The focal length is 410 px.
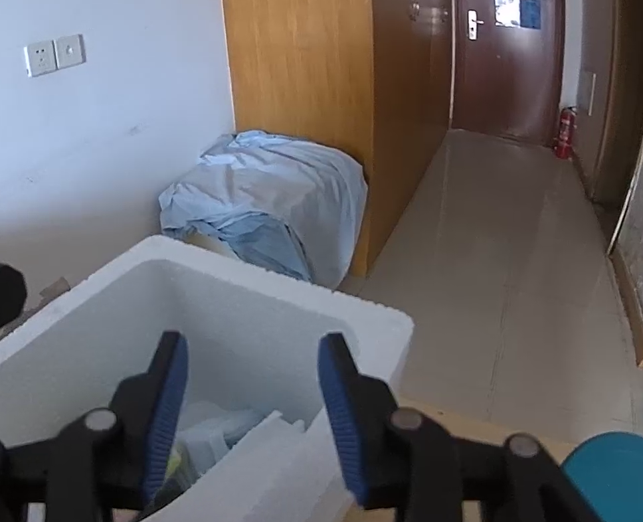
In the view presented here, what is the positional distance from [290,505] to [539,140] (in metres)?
3.829

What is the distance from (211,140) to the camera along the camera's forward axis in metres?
1.438

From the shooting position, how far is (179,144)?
4.229 ft

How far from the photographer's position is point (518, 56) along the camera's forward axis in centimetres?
286.9

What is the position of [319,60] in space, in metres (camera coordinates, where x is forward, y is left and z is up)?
(1.279, -0.014, 0.681)

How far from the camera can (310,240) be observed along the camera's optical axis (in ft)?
3.927

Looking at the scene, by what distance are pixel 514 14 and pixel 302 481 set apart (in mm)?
3708

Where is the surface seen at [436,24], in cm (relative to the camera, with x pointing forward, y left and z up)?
(220.6, -78.9, 146.7)

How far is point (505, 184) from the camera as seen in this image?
2.474 metres

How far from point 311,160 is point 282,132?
236mm

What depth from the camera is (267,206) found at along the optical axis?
1127 mm

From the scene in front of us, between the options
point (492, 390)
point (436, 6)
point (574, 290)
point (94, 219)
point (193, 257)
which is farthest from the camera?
point (436, 6)

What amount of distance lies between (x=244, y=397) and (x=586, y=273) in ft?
6.452

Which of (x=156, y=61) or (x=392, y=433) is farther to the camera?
(x=156, y=61)

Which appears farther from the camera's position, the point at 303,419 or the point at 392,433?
the point at 303,419

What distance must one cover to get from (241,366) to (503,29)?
3.630 metres

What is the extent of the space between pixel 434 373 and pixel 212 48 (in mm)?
1365

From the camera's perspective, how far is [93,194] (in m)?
1.015

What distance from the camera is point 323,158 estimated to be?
1354mm

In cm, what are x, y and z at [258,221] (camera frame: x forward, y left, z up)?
(111.0, 17.2, 10.9)

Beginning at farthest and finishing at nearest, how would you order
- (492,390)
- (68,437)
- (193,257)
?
(492,390) → (193,257) → (68,437)

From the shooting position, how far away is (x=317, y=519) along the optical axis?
4.93 inches

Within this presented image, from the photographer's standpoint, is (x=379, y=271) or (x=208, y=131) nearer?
(x=208, y=131)
